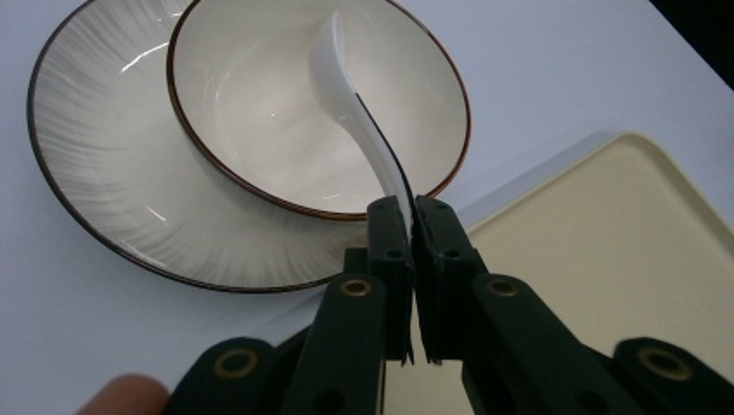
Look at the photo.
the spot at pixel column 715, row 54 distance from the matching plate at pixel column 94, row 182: 611 millimetres
